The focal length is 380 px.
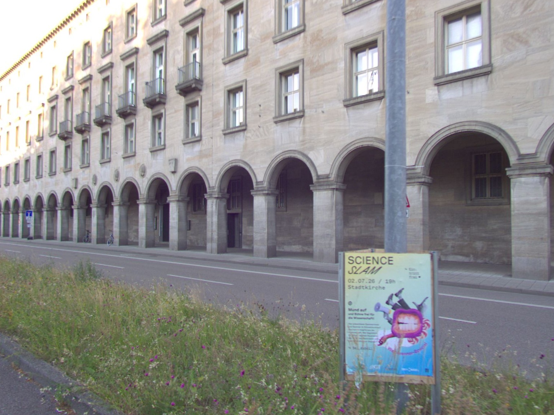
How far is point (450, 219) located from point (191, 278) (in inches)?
443

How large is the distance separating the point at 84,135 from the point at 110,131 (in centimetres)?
467

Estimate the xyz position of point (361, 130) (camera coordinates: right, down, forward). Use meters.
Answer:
(3.37, -2.99, 15.50)

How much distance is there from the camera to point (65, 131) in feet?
111

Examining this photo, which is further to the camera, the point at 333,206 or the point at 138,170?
the point at 138,170

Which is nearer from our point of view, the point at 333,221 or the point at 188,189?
the point at 333,221

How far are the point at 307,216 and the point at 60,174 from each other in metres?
26.3

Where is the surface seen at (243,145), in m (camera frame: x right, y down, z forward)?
(-1.75, -3.14, 19.72)

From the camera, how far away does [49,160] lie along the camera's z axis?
36.8 meters

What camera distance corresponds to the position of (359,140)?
15.6 m

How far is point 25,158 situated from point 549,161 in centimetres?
4687

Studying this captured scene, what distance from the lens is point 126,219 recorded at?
92.7 ft

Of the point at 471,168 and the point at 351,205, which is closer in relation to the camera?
the point at 471,168

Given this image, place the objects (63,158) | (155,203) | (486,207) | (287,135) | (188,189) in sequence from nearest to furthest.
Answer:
(486,207), (287,135), (188,189), (155,203), (63,158)

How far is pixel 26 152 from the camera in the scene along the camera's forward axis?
136 feet

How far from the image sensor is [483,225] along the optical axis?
15715 mm

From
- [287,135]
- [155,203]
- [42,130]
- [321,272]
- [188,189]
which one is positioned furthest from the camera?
[42,130]

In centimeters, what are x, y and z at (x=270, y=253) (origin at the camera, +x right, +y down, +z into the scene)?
(-32, 220, 1866)

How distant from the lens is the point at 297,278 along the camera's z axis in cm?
1251

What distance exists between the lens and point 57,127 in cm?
3598

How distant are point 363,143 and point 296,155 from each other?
10.7 ft

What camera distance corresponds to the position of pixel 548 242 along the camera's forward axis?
37.9 ft

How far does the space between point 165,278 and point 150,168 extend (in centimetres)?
1526
